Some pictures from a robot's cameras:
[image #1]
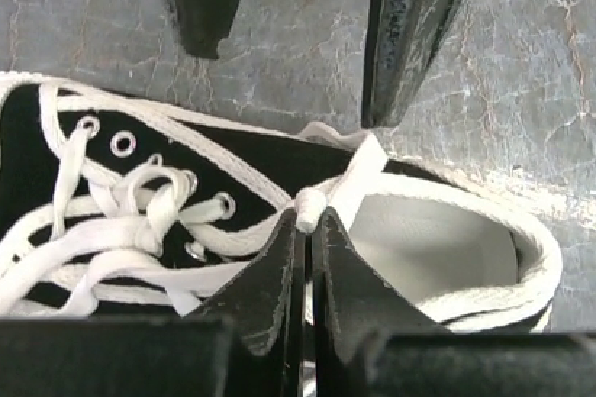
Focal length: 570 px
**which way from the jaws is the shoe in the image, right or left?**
left

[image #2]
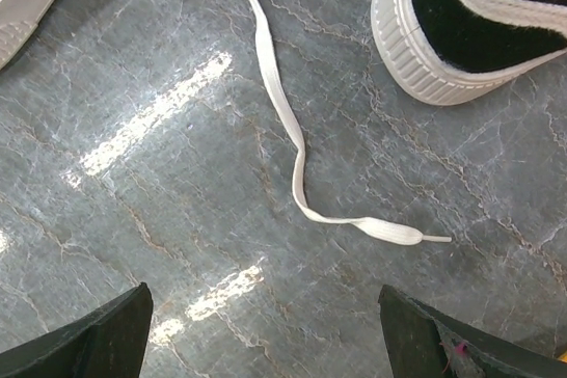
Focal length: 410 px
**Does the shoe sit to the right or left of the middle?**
right

